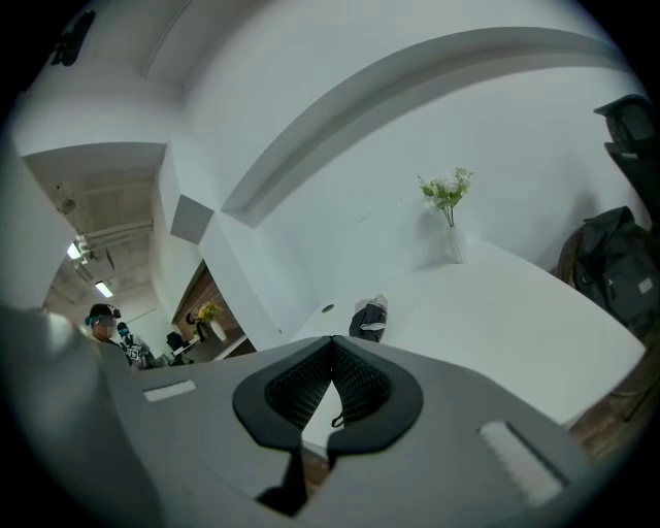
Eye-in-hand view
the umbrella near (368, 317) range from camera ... 35.4cm
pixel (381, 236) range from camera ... 60.3cm
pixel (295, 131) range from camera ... 48.9cm
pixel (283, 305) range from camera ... 83.3cm
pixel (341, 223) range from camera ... 65.0cm
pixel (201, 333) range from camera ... 182.5cm
